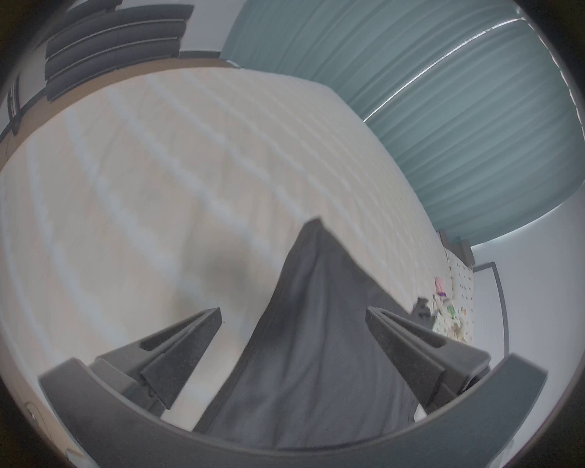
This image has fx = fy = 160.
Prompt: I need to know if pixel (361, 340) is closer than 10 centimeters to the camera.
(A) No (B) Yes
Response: (A) No

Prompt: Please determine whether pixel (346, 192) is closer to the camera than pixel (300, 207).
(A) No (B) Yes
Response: (A) No

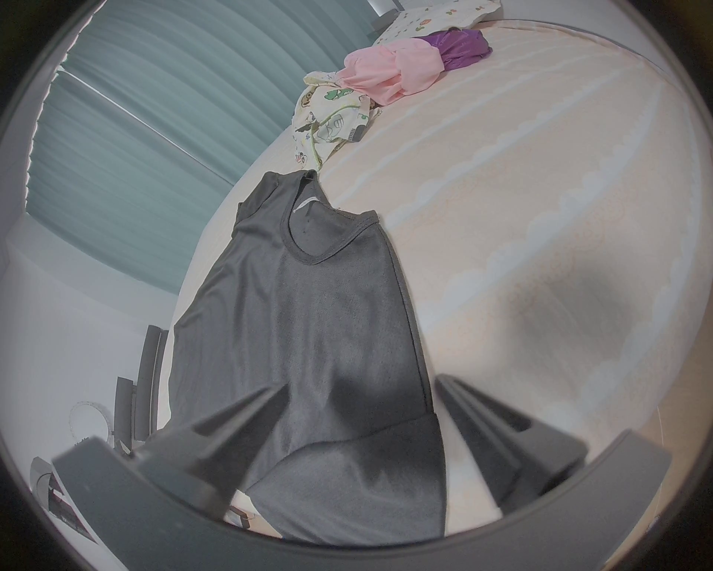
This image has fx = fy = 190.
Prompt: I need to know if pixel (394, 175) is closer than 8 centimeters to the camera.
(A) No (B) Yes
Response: (A) No

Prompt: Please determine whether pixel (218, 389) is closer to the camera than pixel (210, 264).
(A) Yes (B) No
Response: (A) Yes

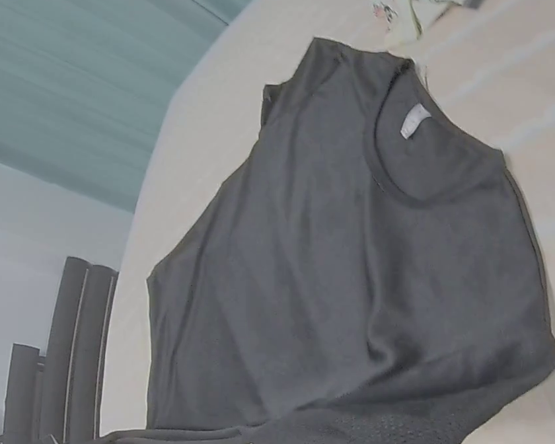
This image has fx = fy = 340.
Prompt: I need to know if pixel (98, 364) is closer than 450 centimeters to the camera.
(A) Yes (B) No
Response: (A) Yes

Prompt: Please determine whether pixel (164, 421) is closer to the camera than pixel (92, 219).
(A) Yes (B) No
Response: (A) Yes

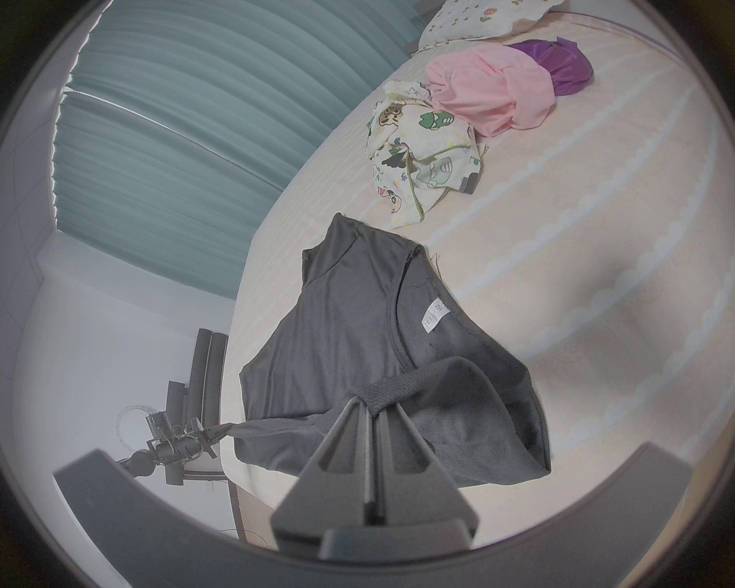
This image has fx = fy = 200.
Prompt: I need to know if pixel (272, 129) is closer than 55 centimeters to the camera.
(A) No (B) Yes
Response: (A) No

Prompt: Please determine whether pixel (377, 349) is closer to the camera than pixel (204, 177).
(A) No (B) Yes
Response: (B) Yes

